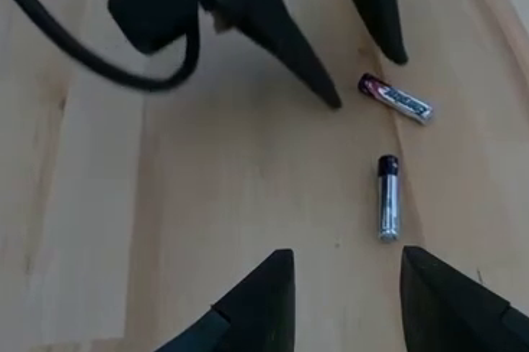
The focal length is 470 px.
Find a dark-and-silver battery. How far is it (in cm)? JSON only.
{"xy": [389, 95], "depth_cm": 25.6}
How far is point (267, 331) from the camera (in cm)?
6.8
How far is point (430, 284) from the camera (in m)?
0.083
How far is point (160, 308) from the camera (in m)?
0.211
